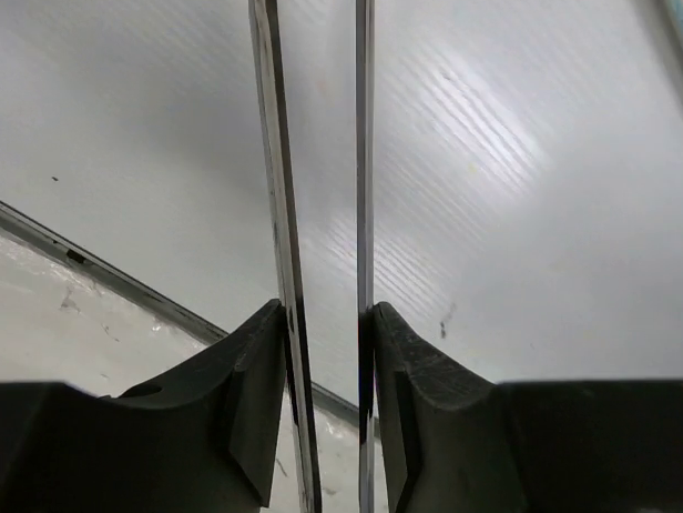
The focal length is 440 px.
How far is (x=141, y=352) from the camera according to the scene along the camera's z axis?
0.742ft

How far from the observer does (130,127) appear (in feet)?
0.60

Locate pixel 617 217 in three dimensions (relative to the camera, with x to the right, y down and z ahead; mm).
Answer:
(143, -20, 221)

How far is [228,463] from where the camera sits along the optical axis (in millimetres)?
78

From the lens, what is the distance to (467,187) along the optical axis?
0.21 meters

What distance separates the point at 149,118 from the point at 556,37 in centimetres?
17.5

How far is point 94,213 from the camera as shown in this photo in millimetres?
196

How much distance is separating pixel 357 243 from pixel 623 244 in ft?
0.47

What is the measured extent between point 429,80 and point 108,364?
212 mm

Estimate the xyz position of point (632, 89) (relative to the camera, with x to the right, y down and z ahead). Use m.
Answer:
(0.132, -0.076, 0.195)

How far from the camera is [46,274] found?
204 mm

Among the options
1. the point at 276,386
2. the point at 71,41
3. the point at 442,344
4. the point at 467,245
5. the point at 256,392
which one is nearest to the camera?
the point at 256,392

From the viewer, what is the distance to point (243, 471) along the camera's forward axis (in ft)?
0.29

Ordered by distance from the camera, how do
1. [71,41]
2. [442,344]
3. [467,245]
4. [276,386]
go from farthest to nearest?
1. [442,344]
2. [467,245]
3. [71,41]
4. [276,386]

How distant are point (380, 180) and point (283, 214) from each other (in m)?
0.05

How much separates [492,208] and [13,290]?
0.768 feet

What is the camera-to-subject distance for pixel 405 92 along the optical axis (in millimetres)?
187

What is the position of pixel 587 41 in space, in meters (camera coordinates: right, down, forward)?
(0.105, -0.092, 0.185)

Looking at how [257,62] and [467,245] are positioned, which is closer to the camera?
[257,62]

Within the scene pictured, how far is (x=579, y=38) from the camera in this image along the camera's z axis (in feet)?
0.60

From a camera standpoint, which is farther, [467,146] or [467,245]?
[467,245]

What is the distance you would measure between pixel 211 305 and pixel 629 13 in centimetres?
23.0

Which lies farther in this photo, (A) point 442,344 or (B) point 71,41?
(A) point 442,344
